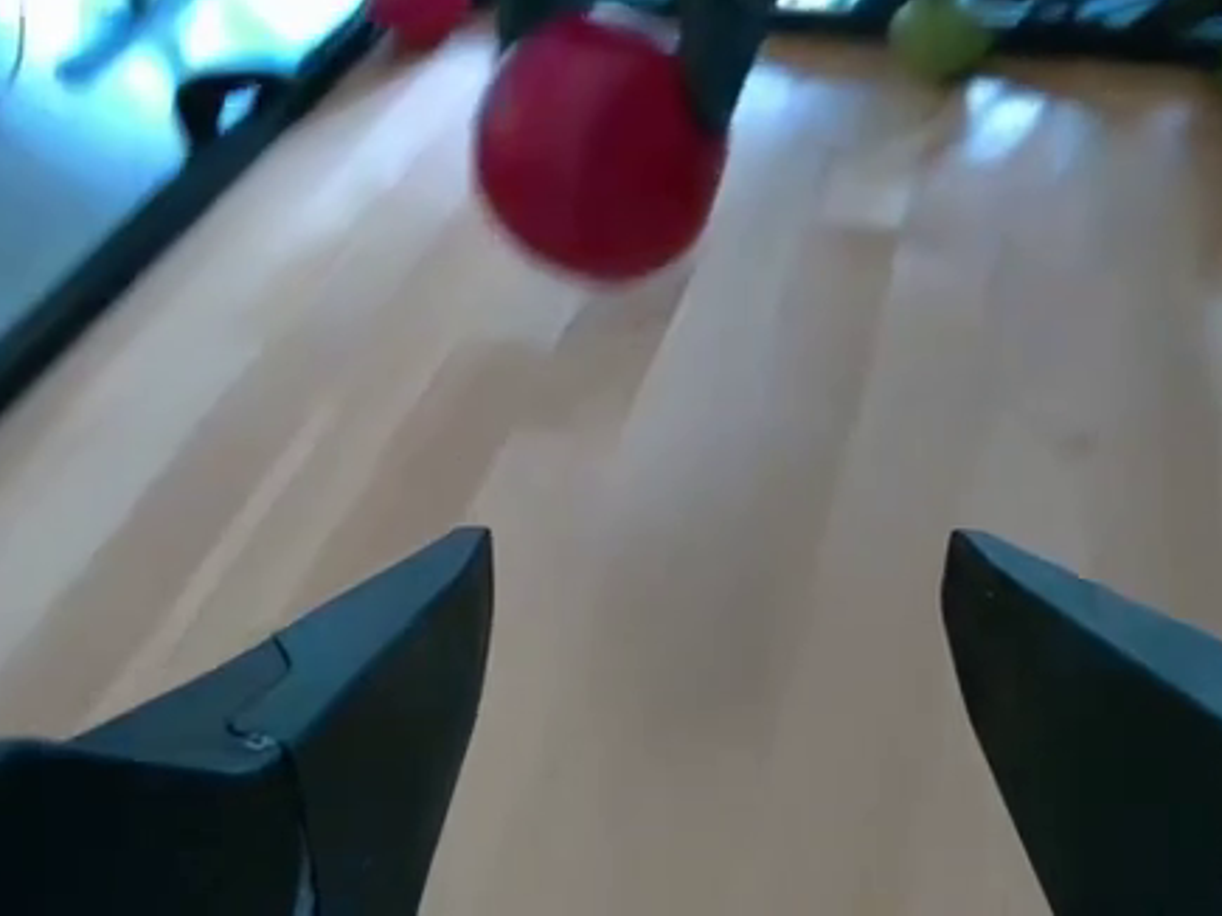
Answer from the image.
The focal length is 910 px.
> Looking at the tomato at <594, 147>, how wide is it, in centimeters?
5.5 cm
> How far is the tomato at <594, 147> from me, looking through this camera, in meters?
0.216 m
